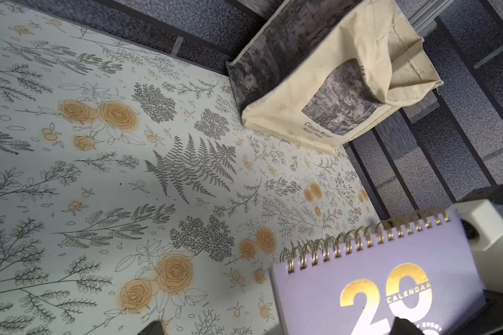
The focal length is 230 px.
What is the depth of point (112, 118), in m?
0.284
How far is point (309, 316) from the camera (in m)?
0.147
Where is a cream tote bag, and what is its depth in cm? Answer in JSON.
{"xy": [334, 64], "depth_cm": 42.8}
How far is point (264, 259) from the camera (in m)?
0.353
